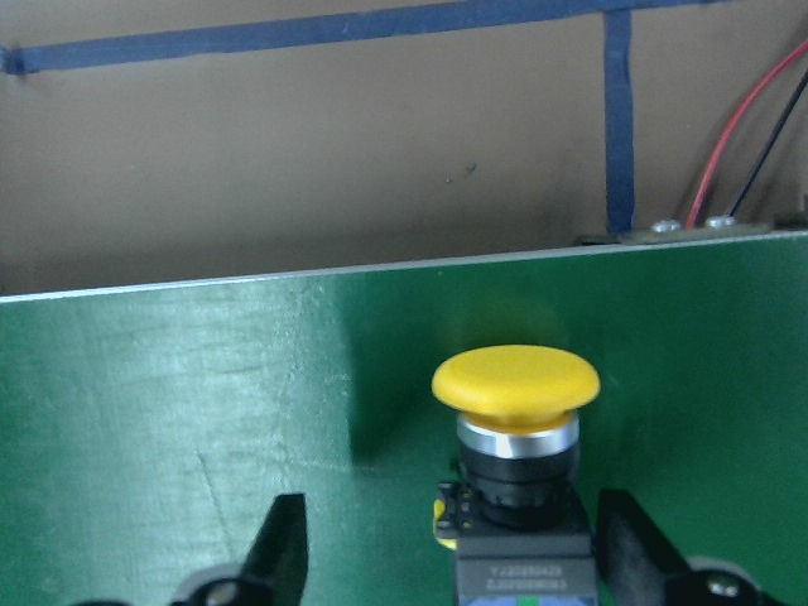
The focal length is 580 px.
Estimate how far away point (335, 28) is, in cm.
22.4
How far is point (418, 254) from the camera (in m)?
0.231
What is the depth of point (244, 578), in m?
0.111
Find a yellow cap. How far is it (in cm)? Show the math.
Location: (509, 388)
Edges: (433, 388), (599, 388)
Apparent span = 599 − 433 = 166 px
True span ≈ 4.2 cm
Distance = focal length × true span / apparent span = 580 × 4.2 / 166 = 14.7 cm
